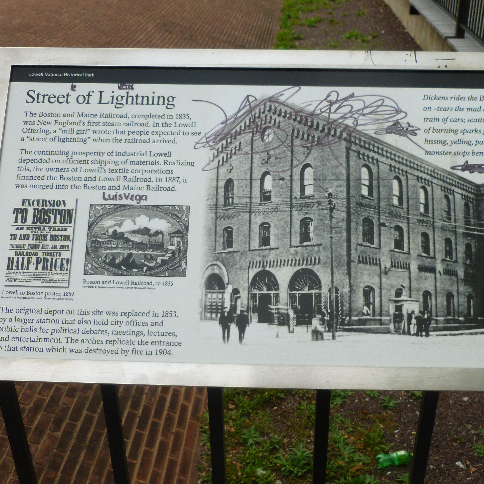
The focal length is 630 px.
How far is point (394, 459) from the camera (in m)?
3.521
